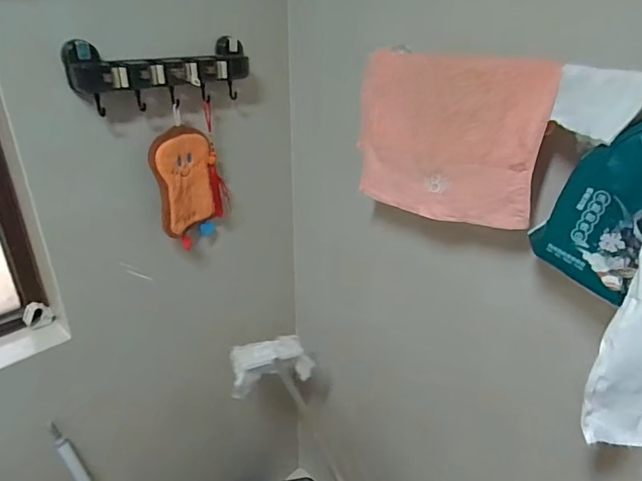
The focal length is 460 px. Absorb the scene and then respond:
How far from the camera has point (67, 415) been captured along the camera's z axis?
3.573 feet

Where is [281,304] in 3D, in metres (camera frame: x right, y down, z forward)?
(-0.121, 0.196, 1.403)

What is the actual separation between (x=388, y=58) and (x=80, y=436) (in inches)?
43.87

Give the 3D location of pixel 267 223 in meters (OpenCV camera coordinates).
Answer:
(-0.150, -0.046, 1.289)

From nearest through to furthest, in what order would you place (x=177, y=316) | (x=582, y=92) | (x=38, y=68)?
(x=582, y=92), (x=38, y=68), (x=177, y=316)

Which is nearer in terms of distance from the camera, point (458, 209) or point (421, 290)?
point (458, 209)

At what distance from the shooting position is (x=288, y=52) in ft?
3.610

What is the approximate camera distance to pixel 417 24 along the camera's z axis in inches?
38.13

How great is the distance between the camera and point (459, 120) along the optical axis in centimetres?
75.7

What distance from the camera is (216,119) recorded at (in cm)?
103.7

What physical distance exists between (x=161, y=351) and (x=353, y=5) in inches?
38.68

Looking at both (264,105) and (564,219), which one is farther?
(264,105)

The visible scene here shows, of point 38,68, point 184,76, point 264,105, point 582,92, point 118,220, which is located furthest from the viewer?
point 264,105

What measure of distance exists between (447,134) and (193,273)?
773 millimetres

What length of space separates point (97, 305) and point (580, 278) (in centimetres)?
97.5

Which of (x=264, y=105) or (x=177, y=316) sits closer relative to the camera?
(x=264, y=105)

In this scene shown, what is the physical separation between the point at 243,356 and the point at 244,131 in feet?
1.823

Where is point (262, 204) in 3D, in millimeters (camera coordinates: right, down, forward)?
(-159, -97, 1251)

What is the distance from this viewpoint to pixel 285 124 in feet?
3.878

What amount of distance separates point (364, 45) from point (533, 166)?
0.529 meters

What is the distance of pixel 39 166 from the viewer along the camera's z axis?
0.825 meters

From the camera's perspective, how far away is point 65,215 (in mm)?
892

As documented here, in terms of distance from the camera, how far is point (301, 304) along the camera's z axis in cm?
140.4
